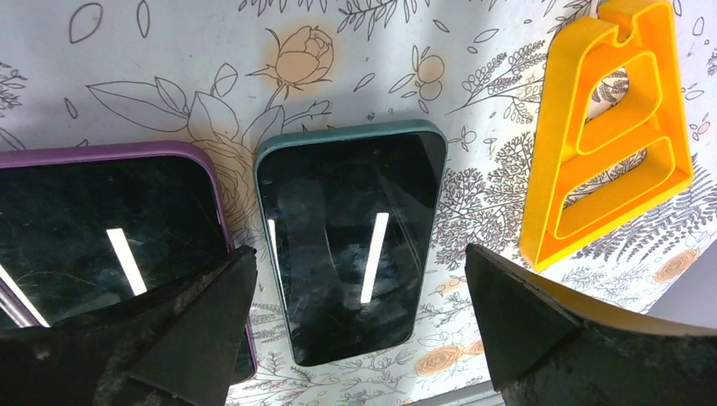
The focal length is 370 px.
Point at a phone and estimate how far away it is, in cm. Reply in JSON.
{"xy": [347, 179], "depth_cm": 13.4}
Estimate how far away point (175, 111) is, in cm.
11.0
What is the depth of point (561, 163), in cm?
16.8
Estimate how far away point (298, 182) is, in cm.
12.8
